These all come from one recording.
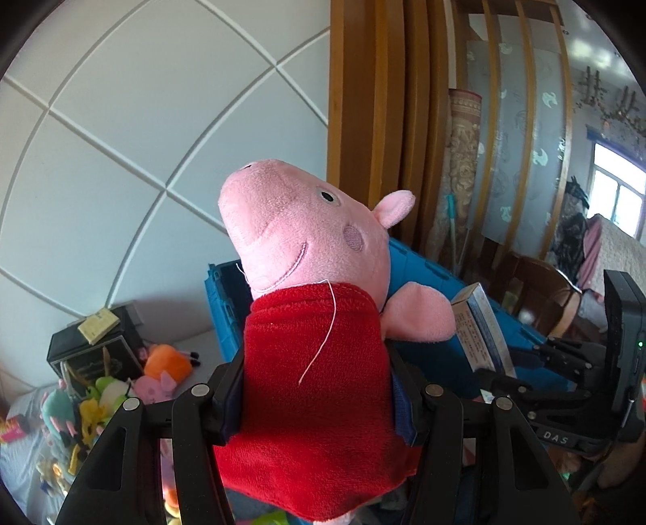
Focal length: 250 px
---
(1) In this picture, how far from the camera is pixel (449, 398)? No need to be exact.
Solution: Around 7 centimeters.
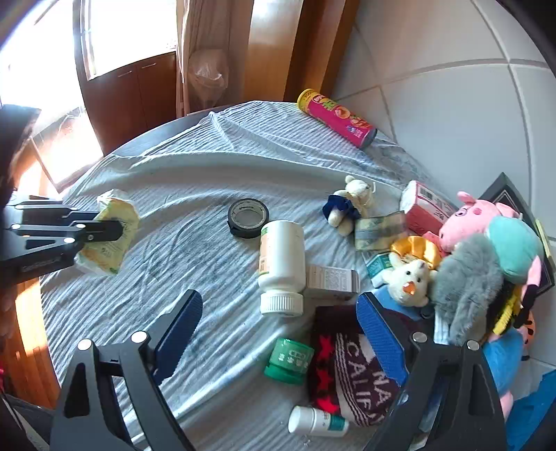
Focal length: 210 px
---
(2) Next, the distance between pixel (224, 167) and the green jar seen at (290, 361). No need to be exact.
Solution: Around 31 centimeters.
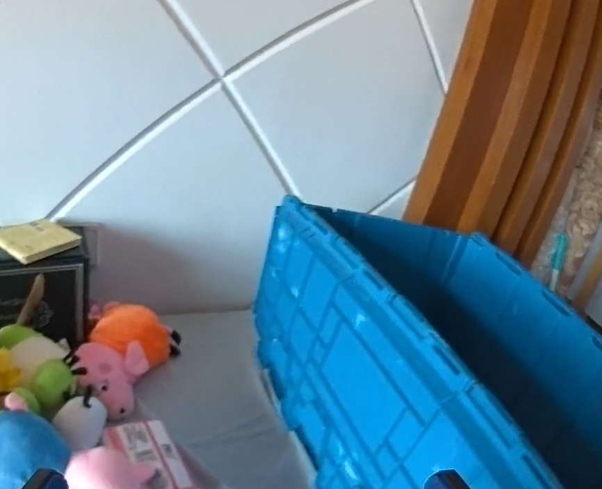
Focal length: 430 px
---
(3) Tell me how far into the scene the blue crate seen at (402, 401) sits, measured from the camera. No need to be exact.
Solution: Around 33 centimeters.
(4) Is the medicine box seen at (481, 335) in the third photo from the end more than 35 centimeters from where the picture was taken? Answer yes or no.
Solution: No.
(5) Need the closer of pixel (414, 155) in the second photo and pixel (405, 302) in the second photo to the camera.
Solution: Pixel (405, 302) in the second photo.
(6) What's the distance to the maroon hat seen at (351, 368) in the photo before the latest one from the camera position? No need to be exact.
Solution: Around 18 centimeters.
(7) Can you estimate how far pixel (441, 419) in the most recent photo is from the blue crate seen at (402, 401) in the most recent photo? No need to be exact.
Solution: Around 4 centimeters.
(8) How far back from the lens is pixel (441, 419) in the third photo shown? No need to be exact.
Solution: Around 29 centimeters.
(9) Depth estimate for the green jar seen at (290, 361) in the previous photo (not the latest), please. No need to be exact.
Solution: Around 18 centimeters.
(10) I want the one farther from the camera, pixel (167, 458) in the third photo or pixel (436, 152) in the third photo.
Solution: Pixel (436, 152) in the third photo.
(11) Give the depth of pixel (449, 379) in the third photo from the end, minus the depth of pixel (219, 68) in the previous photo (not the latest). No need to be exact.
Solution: -44 centimeters.
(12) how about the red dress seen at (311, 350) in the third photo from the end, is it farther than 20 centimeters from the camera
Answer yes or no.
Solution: No.
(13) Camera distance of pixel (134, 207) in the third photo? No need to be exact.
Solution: Around 68 centimeters.
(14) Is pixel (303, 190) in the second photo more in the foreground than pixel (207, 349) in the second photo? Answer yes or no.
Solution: No.
